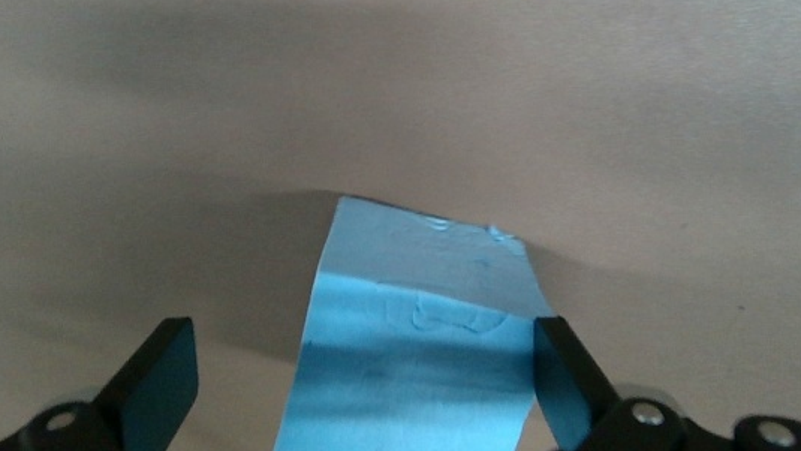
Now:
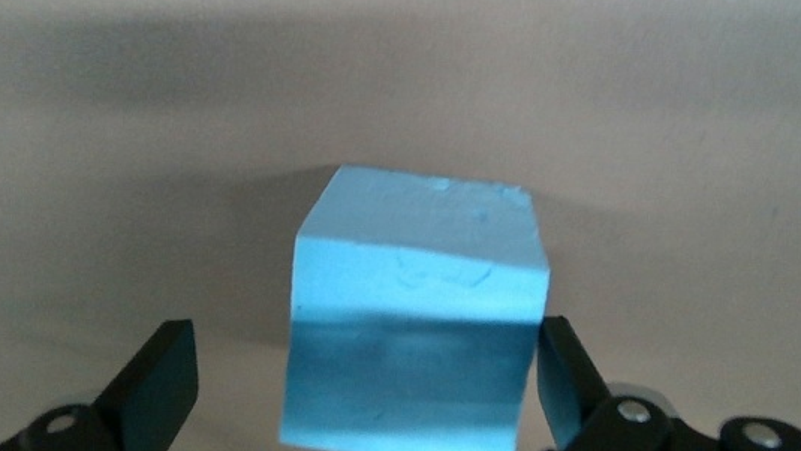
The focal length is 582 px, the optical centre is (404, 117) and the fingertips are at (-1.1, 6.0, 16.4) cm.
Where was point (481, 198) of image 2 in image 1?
[479, 243]
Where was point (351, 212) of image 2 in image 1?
[361, 248]
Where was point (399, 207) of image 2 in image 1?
[405, 246]
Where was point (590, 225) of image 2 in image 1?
[581, 277]
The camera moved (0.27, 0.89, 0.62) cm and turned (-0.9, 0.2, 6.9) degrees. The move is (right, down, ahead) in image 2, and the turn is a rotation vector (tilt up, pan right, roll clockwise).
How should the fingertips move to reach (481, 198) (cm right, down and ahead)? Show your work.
Same point in image 1: (479, 243)
Lens distortion: small
With the camera's turn undone = (479, 243) rotated by (0.9, -0.2, -6.9) degrees = (491, 224)
Parallax in y = 224 - 198 = 26 px
Pixels from centre = 224 - 117 = 107 px
Depth = (focal length * move down - pixels from centre * move ahead) / parallax = (582 * 0.89 - 107 * 0.62) / 26 = (517.98 - 66.34) / 26 = 451.64 / 26 = 17.4 cm
Right of the camera = (x - centre x) * depth / focal length = (481 - 404) * 17.4 / 582 = 2.3 cm
Down from the camera = (y - centre y) * depth / focal length = (198 - 117) * 17.4 / 582 = 2.4 cm
From the fingertips = (right, down, depth) - fingertips = (2.3, 2.4, 17.4) - (-1.1, 6.0, 16.4) = (3.4, -3.6, 1.0) cm
If I closed now, would that point be between the fingertips? no
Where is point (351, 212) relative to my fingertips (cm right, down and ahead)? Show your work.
Same point in image 1: (361, 248)
Lens distortion: small
With the camera's turn undone = (361, 248) rotated by (0.9, -0.2, -6.9) degrees = (375, 243)
Parallax in y = 243 - 212 = 31 px
Pixels from centre = 243 - 117 = 126 px
Depth = (focal length * move down - pixels from centre * move ahead) / parallax = (582 * 0.89 - 126 * 0.62) / 31 = (517.98 - 78.12) / 31 = 439.86 / 31 = 14.2 cm
Right of the camera = (x - centre x) * depth / focal length = (351 - 404) * 14.2 / 582 = -1.3 cm
Down from the camera = (y - centre y) * depth / focal length = (212 - 117) * 14.2 / 582 = 2.3 cm
From the fingertips = (right, down, depth) - fingertips = (-1.3, 2.3, 14.2) - (-1.1, 6.0, 16.4) = (-0.2, -3.7, -2.2) cm
If I closed now, would that point be between the fingertips? no
